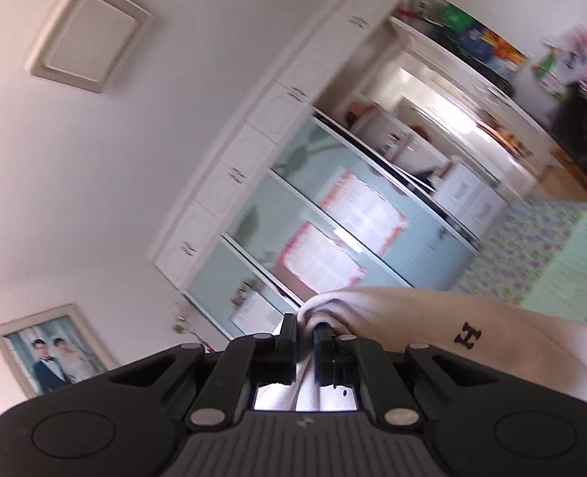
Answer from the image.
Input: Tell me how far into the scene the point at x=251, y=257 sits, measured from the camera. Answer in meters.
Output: 2.707 meters
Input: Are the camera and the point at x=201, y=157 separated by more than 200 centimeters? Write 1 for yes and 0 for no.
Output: 1
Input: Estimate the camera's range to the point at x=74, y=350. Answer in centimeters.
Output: 175.0 centimeters
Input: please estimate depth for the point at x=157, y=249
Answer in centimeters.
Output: 296.3 centimeters
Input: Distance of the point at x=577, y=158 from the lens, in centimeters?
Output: 110.6 centimeters
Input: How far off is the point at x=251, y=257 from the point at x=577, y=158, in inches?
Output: 94.1 inches
